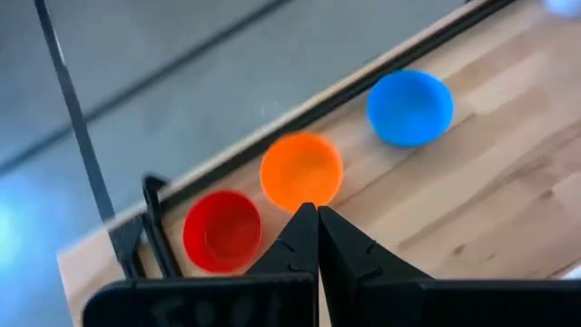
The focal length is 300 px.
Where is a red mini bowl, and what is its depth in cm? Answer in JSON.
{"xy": [222, 228], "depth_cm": 46.7}
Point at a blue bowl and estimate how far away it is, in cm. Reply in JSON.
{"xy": [410, 104], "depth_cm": 46.6}
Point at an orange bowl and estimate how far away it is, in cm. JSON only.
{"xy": [301, 167], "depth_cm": 47.2}
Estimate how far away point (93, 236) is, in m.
0.494
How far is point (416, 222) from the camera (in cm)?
42.2
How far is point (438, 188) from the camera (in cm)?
43.0
